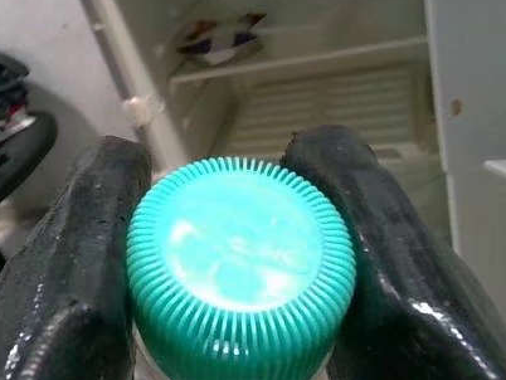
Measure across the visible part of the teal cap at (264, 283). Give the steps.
Actual size ~ 3.0 cm
Endpoints: (129, 283), (355, 283)
Size in the image = 355 - 129 = 226 px
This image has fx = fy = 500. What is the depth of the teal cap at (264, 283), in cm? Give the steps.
Distance from the camera = focal length * actual size / size in the image = 500 * 3.0 / 226 = 6.6 cm
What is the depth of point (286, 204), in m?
0.072
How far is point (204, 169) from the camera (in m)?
0.077
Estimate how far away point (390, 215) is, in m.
0.068
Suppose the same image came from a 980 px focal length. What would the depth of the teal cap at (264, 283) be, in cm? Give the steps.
Distance from the camera = focal length * actual size / size in the image = 980 * 3.0 / 226 = 13.0 cm
